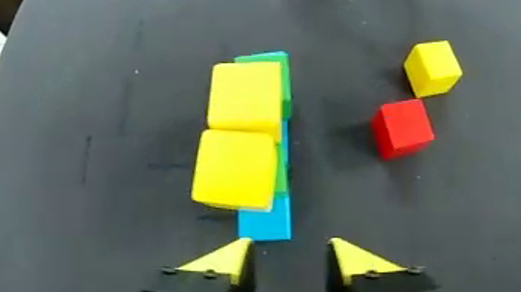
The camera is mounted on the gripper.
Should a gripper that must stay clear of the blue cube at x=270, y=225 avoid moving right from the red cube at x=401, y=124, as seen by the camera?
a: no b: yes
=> a
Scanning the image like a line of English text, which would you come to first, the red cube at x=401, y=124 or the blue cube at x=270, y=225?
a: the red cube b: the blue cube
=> b
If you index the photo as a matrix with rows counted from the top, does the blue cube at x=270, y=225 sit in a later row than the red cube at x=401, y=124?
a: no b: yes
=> b
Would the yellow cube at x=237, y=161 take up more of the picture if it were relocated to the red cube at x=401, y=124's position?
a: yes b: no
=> b
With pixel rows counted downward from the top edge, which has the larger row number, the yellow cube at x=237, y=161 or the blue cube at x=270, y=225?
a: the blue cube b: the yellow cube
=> a
